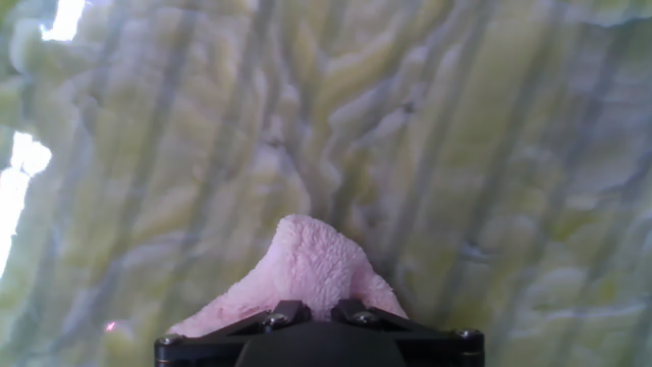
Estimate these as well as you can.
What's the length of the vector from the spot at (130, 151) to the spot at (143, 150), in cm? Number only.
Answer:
0.7
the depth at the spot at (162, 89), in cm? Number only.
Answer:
24.5
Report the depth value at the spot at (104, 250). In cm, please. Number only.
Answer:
25.6
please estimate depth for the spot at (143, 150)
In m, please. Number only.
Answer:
0.250
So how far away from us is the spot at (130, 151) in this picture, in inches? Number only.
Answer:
9.8
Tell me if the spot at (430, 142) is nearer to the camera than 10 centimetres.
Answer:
nope
